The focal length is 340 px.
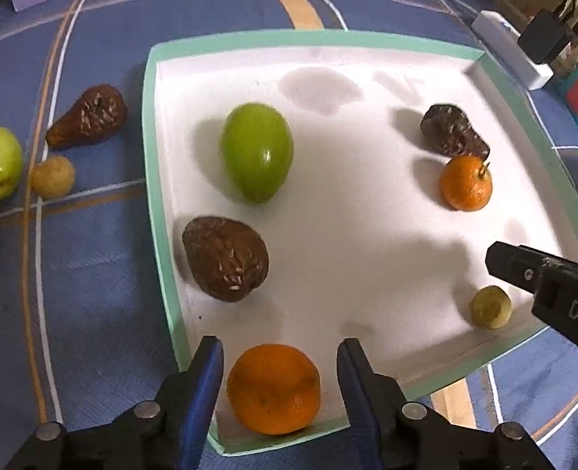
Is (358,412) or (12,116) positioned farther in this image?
(12,116)

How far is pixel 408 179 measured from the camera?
8.00 inches

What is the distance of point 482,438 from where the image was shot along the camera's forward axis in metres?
0.065

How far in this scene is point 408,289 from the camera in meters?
0.175

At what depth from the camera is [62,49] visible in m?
0.206

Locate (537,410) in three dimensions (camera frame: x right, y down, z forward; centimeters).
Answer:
(16.5, 11.1, 15.8)

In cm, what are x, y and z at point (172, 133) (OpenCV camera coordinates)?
(-6.9, -6.1, 18.9)

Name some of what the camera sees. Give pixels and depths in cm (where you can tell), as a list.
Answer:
- white tray (160, 175)
- dark brown fruit (226, 258): 13.6 cm
- orange (274, 389): 11.3 cm
- dark pear-shaped fruit (89, 124): 16.5 cm
- green mango (256, 150): 15.6 cm
- small tan fruit (51, 177): 14.9 cm

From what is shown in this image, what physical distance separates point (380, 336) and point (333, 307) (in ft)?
0.093

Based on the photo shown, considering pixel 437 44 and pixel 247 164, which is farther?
pixel 437 44

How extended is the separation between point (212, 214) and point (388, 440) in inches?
5.38

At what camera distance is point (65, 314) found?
142 millimetres

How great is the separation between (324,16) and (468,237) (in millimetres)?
216

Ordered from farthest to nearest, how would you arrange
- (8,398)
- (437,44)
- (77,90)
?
(437,44) > (77,90) > (8,398)

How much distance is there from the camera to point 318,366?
0.153 meters

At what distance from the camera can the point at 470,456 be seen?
2.37 inches

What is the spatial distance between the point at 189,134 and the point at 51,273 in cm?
11.1

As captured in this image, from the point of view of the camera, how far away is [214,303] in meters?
0.156
